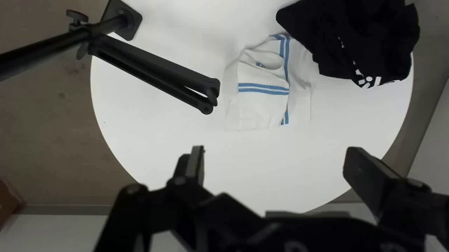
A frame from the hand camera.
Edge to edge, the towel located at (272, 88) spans 185 mm.
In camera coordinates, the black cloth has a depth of 556 mm.
